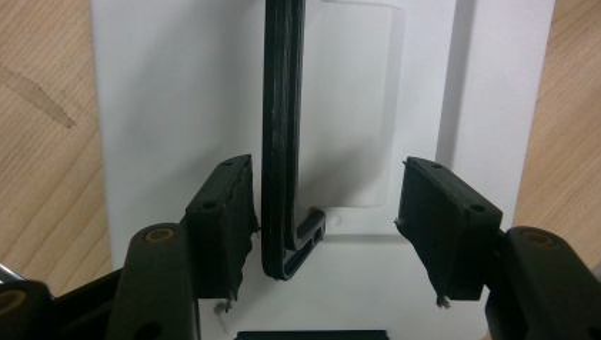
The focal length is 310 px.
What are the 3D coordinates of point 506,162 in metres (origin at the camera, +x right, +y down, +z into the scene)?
(0.091, -0.003, 0.136)

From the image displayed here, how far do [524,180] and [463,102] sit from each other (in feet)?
0.22

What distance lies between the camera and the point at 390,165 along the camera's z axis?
5.40 inches

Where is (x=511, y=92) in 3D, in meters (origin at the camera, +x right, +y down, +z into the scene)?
(0.090, -0.033, 0.131)

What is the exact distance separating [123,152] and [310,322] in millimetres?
116

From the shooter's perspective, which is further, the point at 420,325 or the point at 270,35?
the point at 420,325

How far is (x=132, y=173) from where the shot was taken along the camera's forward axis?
133mm

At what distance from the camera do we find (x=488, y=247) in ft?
0.24

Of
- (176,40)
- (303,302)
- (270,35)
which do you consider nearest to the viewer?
(270,35)

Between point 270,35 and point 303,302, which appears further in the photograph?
point 303,302

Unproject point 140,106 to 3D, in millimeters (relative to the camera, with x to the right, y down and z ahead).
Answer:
(-66, -26, 128)

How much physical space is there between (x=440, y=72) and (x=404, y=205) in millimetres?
64

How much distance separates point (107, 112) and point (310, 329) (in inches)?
5.29

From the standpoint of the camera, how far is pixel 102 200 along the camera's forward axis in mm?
153

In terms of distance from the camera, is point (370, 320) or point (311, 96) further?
point (370, 320)

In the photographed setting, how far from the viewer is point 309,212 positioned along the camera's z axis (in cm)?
13.7

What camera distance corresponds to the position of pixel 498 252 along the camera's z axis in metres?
0.07

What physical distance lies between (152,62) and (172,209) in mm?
60

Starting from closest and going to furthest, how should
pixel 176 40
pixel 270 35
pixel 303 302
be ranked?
pixel 270 35 → pixel 176 40 → pixel 303 302

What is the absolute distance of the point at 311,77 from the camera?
0.13 m

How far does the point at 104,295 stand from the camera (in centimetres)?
6.6

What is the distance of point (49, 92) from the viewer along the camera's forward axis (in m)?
0.14

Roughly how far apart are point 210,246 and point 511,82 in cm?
13.6
